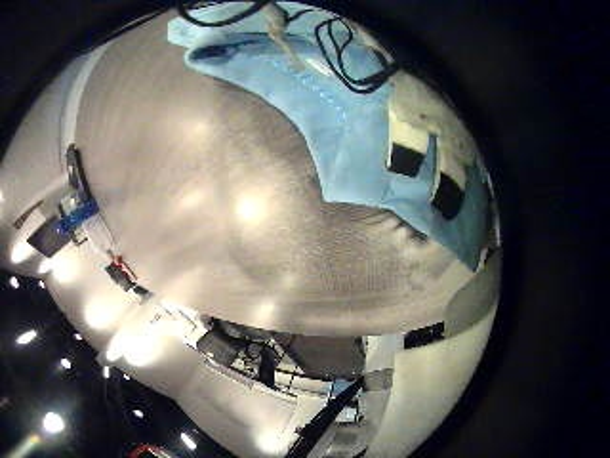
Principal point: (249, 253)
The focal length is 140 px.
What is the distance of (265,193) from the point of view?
0.122 meters

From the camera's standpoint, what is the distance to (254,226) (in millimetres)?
149

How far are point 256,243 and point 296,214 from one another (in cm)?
5.8

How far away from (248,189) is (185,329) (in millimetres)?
2715

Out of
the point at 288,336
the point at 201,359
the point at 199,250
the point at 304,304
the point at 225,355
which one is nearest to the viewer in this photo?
the point at 304,304

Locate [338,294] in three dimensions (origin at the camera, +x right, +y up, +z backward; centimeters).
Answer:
(10.7, -4.9, -14.9)

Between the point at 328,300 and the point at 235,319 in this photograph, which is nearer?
the point at 328,300

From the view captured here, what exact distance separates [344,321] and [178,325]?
289.4 centimetres

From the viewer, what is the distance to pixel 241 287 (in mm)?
230

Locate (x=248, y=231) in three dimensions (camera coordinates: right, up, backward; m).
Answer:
(0.001, 0.025, -0.157)

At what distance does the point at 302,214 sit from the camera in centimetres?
11.8

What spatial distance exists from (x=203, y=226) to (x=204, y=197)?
0.043 meters

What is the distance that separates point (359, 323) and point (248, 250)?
189 millimetres

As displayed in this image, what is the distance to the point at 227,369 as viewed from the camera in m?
2.298

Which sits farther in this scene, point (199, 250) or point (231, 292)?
point (231, 292)

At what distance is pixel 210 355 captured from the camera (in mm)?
1202

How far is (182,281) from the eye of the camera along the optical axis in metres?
0.350

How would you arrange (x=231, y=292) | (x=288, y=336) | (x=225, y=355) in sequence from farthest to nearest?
(x=288, y=336) → (x=225, y=355) → (x=231, y=292)

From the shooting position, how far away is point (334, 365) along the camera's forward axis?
6.649ft

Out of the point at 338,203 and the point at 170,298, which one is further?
the point at 170,298

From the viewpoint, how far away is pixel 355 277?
0.126 m

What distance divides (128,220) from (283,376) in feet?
15.814

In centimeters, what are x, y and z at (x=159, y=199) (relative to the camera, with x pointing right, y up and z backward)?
(-14.2, 8.7, -19.7)
